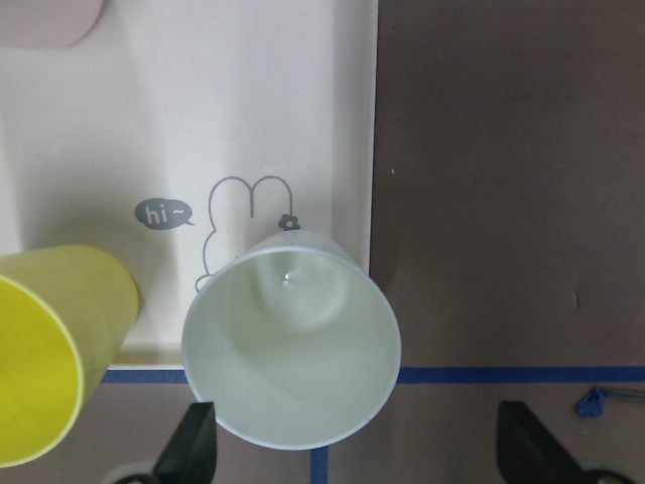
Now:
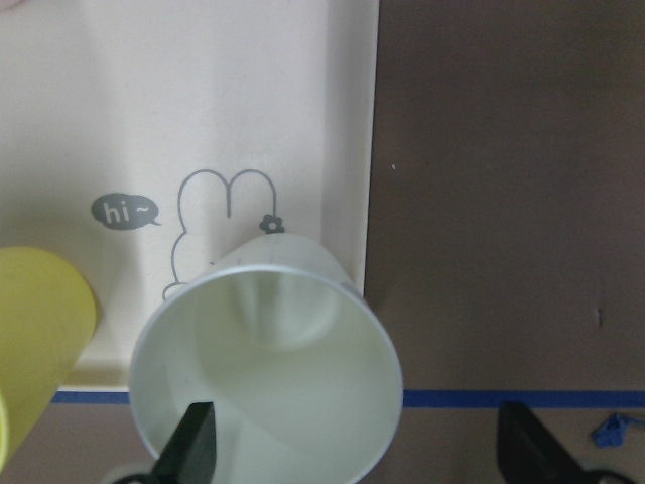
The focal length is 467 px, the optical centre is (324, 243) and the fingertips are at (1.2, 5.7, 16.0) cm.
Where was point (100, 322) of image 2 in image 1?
[141, 310]
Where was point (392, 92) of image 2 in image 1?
[391, 107]
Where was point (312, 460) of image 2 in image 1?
[328, 416]
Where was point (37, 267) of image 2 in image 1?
[91, 262]
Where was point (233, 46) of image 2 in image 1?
[255, 72]
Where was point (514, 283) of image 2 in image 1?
[501, 272]
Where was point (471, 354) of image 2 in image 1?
[465, 335]
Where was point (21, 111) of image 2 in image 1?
[77, 130]
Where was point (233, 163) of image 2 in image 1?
[255, 171]
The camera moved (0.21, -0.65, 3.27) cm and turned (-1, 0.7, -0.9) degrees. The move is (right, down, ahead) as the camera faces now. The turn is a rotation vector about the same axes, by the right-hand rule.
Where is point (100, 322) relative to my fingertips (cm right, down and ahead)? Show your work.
In image 1: (141, 310)
Lens distortion: small
With the camera's turn undone = (141, 310) rotated by (1, -0.7, 0.9) degrees = (134, 299)
Disparity in x = 134 − 100 = 34 px
Pixels from centre = 134 − 324 = -190 px
Depth = (focal length × move right − pixels from centre × move ahead) ÷ disparity = (467 × 0.21 − (-190) × 3.27) ÷ 34 = (98.07 − (-621.3)) ÷ 34 = 719.37 ÷ 34 = 21.2 cm
Right of the camera = (x − centre x) × depth ÷ focal length = (100 − 324) × 21.2 ÷ 467 = -10.2 cm
Down from the camera = (y − centre y) × depth ÷ focal length = (322 − 243) × 21.2 ÷ 467 = 3.6 cm
Offset = (right, down, depth) − fingertips = (-10.2, 3.6, 21.2) − (1.2, 5.7, 16.0) = (-11.4, -2.1, 5.2) cm
If I closed now, would that point be between the fingertips? no
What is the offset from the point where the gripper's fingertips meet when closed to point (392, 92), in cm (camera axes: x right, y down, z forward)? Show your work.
In image 1: (391, 107)
Lens distortion: small
With the camera's turn undone = (391, 107) rotated by (1, -0.7, 0.9) degrees = (388, 99)
Disparity in y = 99 − 92 = 7 px, too small to triangulate
Estimated depth ≈ 19.4 cm
Right of the camera = (x − centre x) × depth ÷ focal length = (392 − 324) × 19.4 ÷ 467 = 2.8 cm
Down from the camera = (y − centre y) × depth ÷ focal length = (92 − 243) × 19.4 ÷ 467 = -6.3 cm
Offset = (right, down, depth) − fingertips = (2.8, -6.3, 19.4) − (1.2, 5.7, 16.0) = (1.6, -12.0, 3.4) cm
If I closed now, would that point be between the fingertips? no
